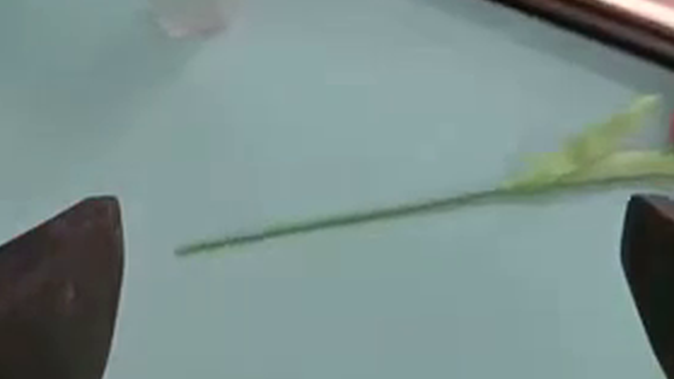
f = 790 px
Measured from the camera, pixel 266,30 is 0.513 metres away.
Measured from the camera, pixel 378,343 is 0.439 metres away.
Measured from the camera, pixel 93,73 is 0.515 metres away.
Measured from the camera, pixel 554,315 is 0.435 metres away.
